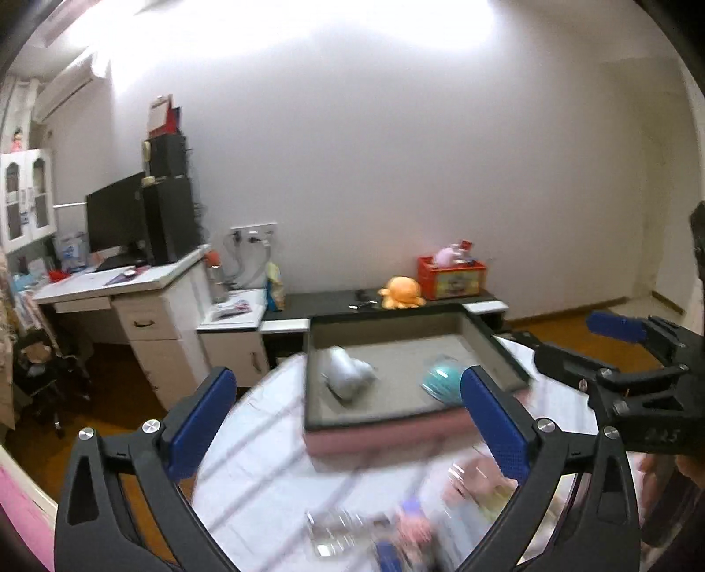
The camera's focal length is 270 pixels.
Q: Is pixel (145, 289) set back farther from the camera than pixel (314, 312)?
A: No.
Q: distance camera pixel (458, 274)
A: Estimated at 50.1 inches.
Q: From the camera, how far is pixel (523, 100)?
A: 43.3 inches or so.
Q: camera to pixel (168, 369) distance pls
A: 38.2 inches from the camera.
